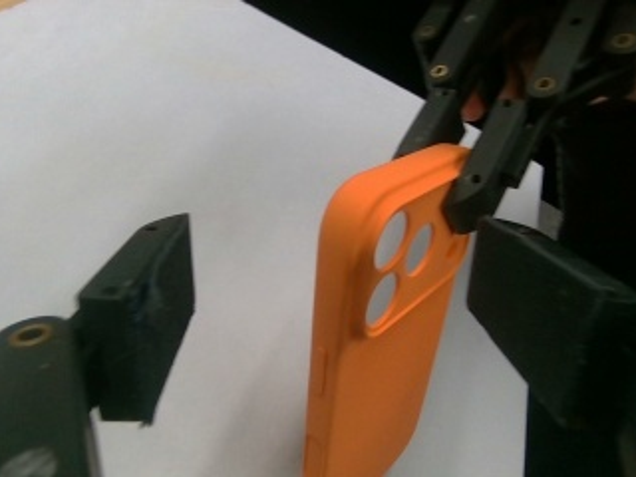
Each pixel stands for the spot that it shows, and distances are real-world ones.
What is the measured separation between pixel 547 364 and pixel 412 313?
0.07m

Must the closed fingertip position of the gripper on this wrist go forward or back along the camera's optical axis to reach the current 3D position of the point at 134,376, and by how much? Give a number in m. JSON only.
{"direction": "back", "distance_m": 0.041}

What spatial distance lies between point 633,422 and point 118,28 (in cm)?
43.9

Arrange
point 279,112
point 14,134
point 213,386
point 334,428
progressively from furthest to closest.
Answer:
point 279,112
point 14,134
point 213,386
point 334,428

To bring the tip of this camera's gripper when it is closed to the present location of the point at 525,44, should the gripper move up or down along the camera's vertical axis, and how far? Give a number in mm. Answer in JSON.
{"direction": "up", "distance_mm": 80}

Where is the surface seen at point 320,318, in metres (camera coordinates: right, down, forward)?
(0.001, 0.022, 0.120)

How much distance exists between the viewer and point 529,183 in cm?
45.6

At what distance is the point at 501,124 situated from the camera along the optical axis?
134 millimetres

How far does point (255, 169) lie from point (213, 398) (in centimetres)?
17.7

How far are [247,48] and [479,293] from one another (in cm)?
39.8

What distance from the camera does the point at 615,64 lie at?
133mm

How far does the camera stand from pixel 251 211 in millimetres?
311

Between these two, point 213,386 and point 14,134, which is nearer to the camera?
point 213,386

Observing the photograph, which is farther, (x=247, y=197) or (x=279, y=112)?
(x=279, y=112)

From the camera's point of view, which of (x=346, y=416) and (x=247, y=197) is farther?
(x=247, y=197)

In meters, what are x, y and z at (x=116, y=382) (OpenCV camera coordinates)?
(-0.034, 0.024, 0.071)

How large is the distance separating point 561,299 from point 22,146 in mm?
318

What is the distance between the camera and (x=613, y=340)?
7.4 cm

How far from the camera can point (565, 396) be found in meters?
0.08

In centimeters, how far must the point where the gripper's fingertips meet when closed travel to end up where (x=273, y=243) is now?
19.3

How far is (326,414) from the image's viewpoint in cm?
13.1

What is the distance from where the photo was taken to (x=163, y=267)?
0.08m

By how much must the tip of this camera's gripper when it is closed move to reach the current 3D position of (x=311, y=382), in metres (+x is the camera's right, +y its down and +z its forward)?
(-0.004, 0.041, 0.018)

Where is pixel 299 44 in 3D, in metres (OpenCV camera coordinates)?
(-0.021, -0.210, 0.465)

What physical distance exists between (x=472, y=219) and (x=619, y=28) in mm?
70

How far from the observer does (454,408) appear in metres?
0.28

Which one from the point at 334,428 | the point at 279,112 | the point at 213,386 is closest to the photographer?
the point at 334,428
